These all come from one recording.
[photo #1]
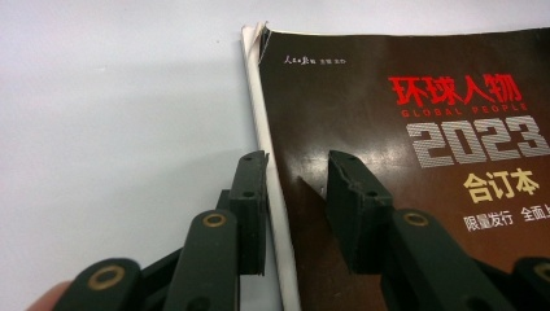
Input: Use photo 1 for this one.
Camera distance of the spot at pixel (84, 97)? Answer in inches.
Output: about 4.4 in
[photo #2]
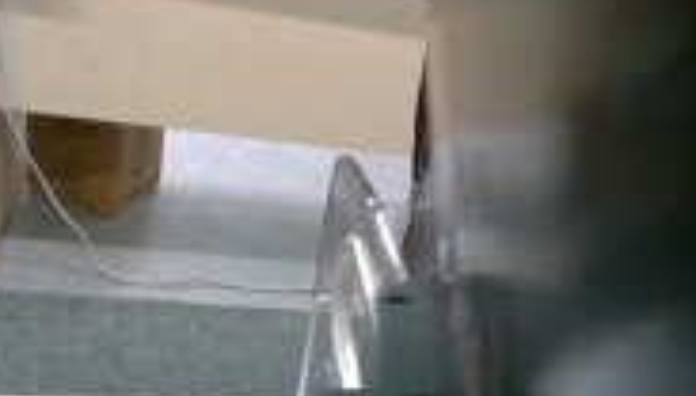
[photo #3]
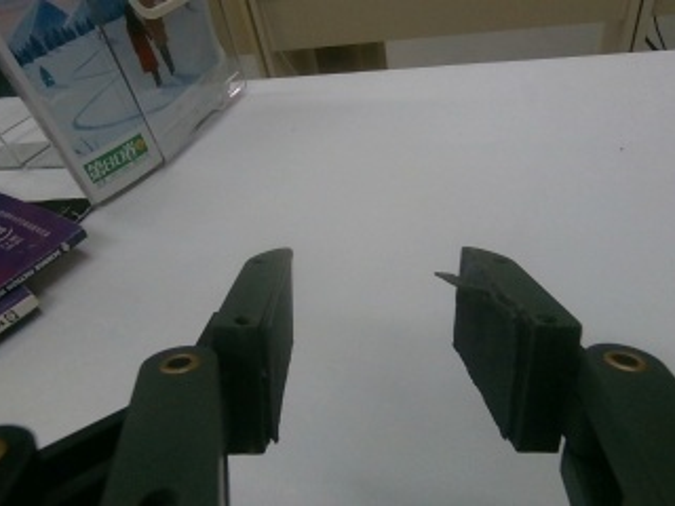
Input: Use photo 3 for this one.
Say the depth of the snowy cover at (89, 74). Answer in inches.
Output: about 11.5 in
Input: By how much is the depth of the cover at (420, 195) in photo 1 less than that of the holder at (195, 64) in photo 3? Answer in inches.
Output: 10.4 in
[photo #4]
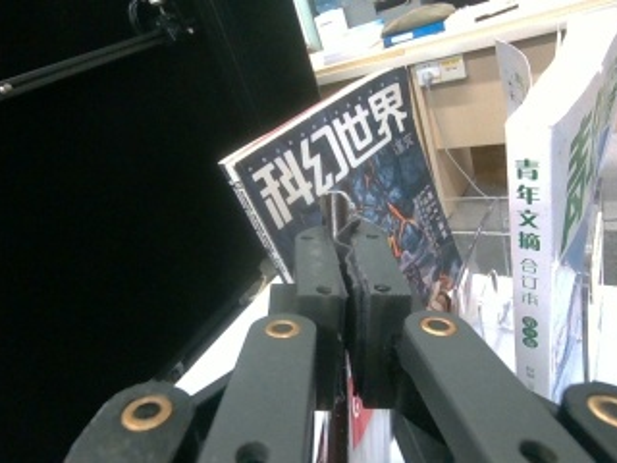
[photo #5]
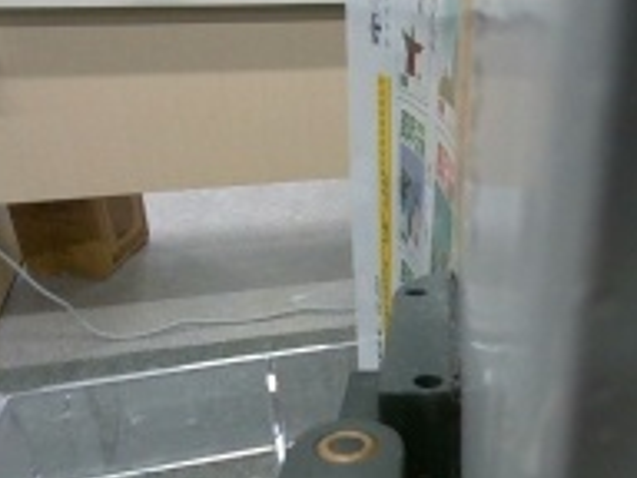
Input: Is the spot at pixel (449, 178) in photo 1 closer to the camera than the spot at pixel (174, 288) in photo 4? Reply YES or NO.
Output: YES
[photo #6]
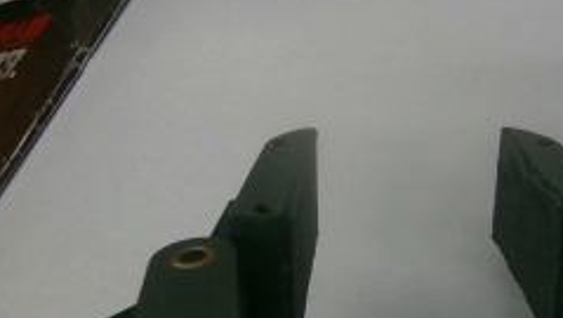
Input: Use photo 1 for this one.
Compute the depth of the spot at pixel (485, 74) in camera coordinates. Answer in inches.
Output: about 6.1 in
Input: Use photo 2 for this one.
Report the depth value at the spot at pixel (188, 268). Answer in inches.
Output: about 68.6 in
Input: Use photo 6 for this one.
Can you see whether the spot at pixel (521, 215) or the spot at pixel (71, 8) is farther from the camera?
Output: the spot at pixel (71, 8)
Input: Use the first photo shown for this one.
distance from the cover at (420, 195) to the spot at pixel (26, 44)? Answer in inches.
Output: about 6.7 in
